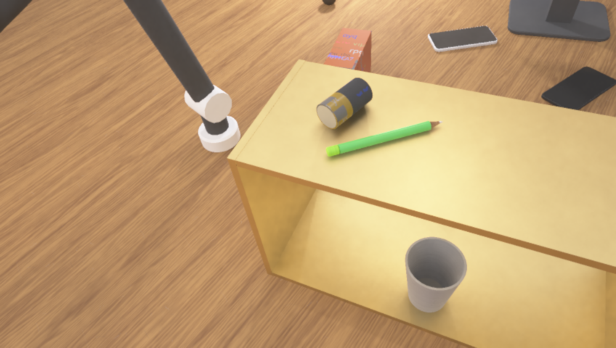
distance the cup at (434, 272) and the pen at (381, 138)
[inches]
10.4 inches
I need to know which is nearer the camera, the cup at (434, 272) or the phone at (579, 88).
the cup
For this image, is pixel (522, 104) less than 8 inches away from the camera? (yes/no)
no
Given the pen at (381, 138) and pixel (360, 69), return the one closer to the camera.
the pen at (381, 138)
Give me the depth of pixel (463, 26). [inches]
42.6 inches
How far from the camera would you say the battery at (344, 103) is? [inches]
18.8 inches
